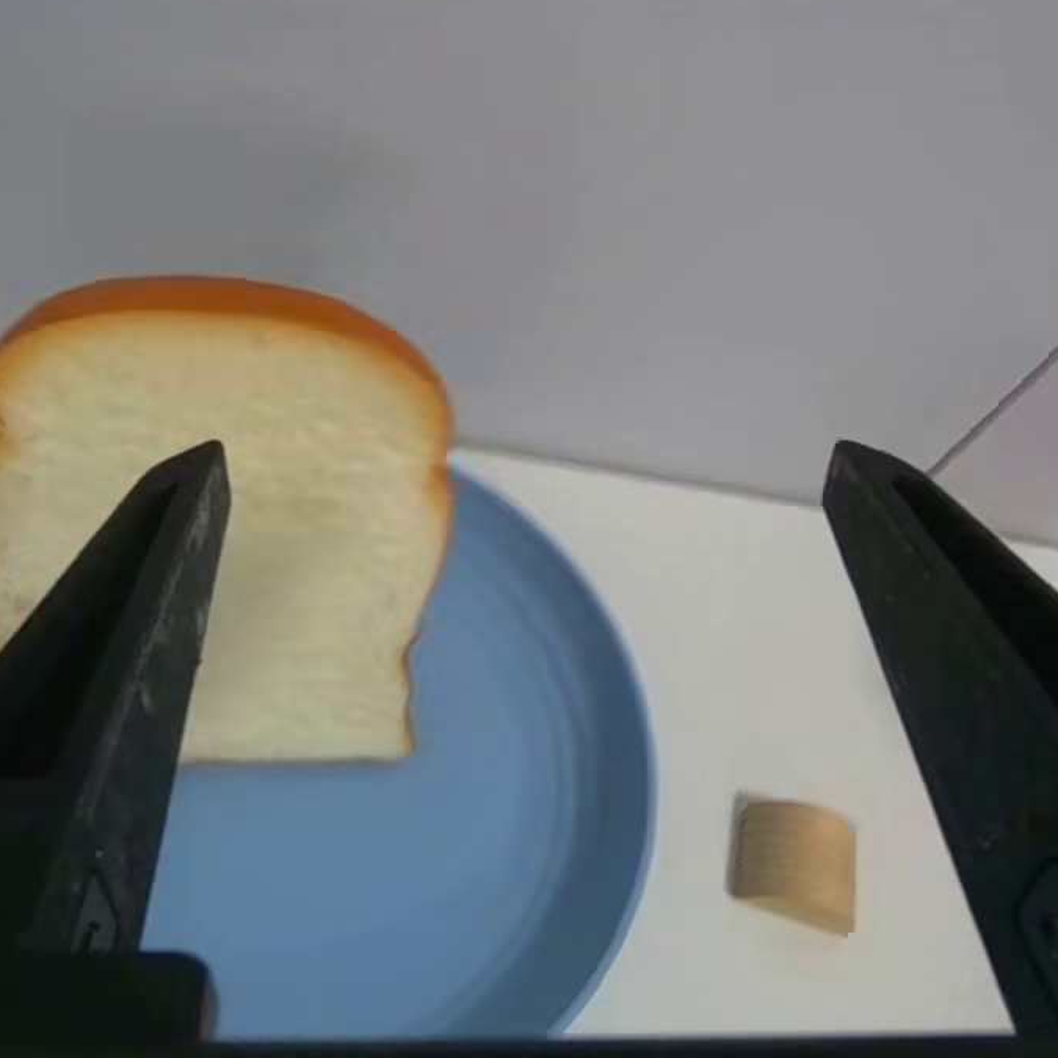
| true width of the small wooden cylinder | 3.5 cm |
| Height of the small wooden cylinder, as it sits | 1.8 cm |
